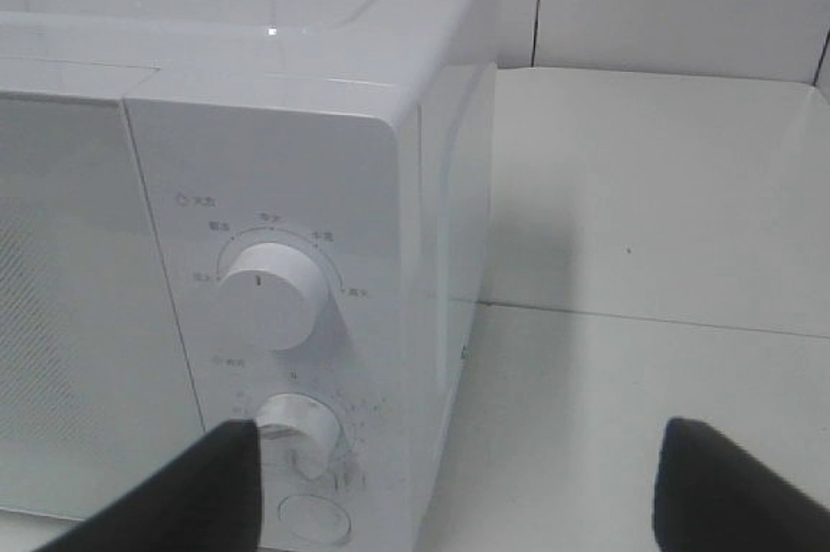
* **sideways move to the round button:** left by 2.6 inches
